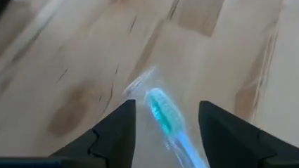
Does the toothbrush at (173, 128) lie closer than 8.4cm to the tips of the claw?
yes
